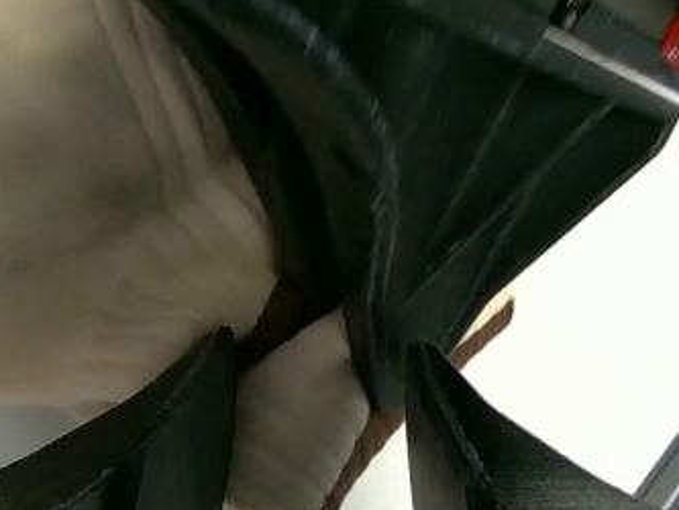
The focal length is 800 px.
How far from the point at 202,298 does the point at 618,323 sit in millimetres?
162

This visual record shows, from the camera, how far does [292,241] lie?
14.3cm

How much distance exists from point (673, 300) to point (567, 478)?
22.4cm

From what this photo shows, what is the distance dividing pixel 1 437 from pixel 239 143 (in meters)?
0.067

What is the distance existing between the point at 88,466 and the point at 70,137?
0.077 metres

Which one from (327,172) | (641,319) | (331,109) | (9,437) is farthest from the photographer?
(641,319)

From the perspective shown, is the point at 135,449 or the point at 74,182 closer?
the point at 135,449

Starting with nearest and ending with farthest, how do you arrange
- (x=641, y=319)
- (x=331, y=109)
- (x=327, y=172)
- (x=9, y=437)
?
(x=331, y=109)
(x=327, y=172)
(x=9, y=437)
(x=641, y=319)

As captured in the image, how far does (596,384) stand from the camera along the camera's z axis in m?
0.257

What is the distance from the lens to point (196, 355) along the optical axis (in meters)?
0.131

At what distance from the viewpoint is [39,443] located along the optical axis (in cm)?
14.6

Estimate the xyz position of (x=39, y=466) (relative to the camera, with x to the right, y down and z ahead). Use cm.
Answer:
(-3.2, 2.3, 8.6)

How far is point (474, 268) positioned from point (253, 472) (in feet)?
0.176

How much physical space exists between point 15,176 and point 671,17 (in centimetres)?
10.8

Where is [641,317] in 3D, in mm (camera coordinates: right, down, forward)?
(104, 21, 272)

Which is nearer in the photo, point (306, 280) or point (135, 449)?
point (135, 449)

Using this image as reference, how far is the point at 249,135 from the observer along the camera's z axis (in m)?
0.127

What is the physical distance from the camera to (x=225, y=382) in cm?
13.4

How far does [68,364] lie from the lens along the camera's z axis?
0.140 m

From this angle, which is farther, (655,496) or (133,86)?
(655,496)

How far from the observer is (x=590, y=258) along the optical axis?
25.2cm

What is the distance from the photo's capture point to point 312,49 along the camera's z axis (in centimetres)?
7.5

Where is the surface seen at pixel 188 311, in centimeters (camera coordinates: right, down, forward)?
(-2.9, 1.1, 15.1)
